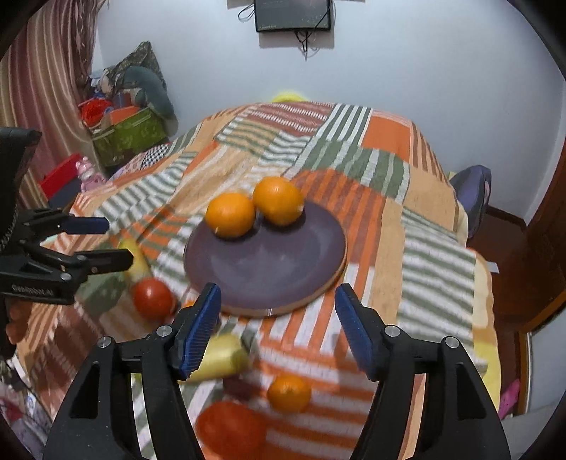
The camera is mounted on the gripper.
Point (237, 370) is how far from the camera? roughly 15.1 centimeters
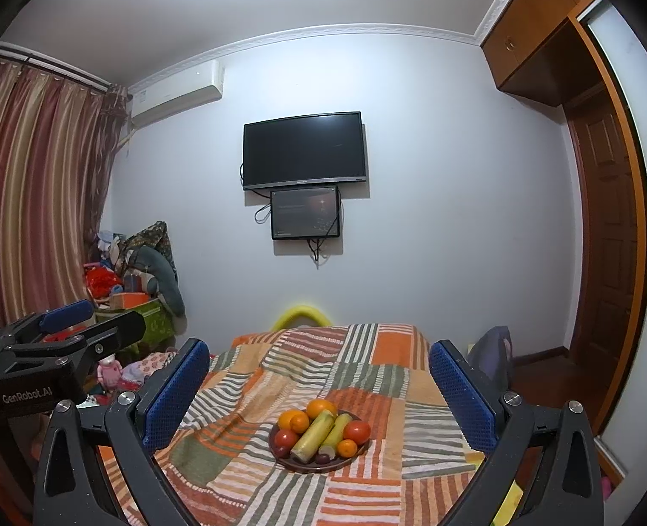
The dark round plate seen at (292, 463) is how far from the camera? roughly 35.7 centimeters
